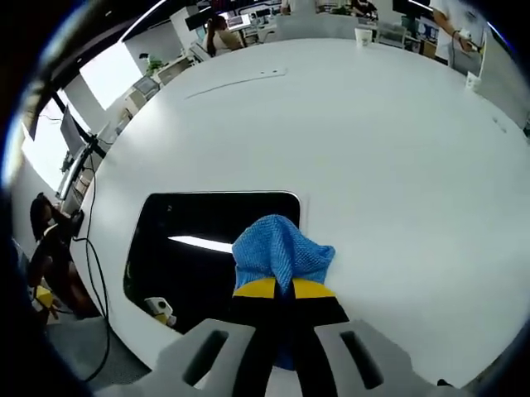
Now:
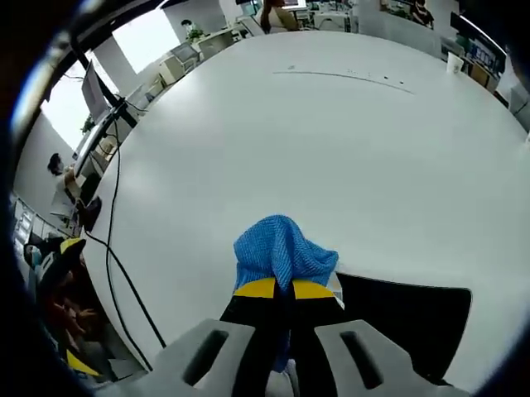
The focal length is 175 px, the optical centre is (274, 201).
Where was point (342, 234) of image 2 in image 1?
[180, 174]
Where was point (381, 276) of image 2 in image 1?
[196, 191]
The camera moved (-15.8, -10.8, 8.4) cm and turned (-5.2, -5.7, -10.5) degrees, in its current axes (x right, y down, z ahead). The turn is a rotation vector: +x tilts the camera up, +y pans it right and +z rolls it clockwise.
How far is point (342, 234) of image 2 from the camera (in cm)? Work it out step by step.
Same point in image 1: (180, 174)
Lens distortion: too large to triangulate
Depth: about 14.1 cm
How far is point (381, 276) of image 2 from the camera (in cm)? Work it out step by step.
Same point in image 1: (196, 191)
Lens distortion: too large to triangulate
Depth: about 11.6 cm
